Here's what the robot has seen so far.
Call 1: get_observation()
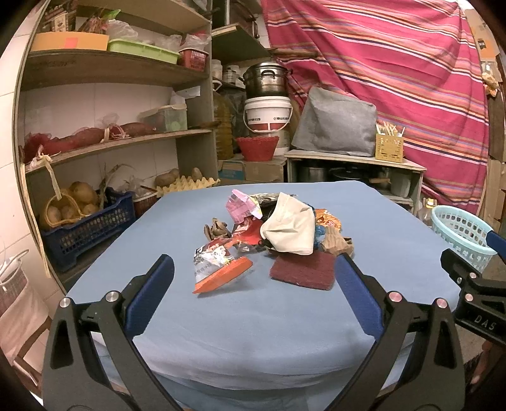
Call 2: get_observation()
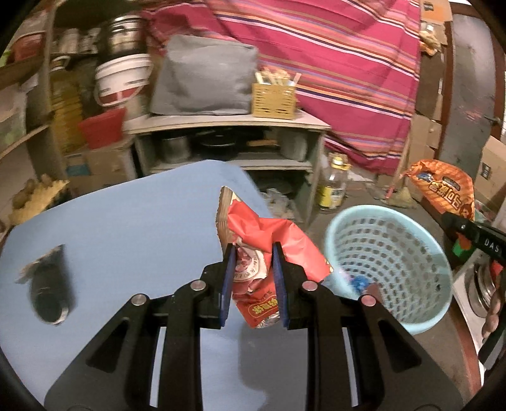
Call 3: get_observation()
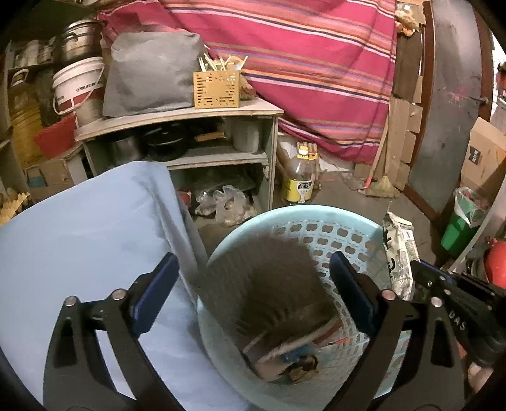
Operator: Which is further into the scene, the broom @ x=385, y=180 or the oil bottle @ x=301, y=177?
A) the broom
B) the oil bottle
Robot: A
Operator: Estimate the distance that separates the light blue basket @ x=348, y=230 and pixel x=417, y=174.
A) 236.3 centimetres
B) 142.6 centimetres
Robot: B
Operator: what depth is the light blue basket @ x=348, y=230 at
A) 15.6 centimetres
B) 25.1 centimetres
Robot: B
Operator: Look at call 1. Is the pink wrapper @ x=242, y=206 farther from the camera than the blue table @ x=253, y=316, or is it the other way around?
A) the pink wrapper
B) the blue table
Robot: A
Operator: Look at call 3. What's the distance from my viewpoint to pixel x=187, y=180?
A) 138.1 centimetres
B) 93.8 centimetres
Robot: B
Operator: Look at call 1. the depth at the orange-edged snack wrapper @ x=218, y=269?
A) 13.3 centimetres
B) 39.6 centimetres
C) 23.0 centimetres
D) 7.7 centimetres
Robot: C
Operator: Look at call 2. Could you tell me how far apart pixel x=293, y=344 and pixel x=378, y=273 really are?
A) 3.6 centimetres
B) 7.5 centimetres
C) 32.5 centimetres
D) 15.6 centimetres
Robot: C
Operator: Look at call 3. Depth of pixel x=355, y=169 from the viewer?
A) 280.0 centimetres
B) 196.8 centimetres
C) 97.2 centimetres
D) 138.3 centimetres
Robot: D
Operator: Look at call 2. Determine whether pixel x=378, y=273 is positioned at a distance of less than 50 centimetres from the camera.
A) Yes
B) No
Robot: A
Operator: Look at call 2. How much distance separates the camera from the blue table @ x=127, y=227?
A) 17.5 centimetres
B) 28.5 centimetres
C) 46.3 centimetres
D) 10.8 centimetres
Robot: B
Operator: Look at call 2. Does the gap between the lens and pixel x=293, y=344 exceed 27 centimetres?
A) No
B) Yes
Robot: A
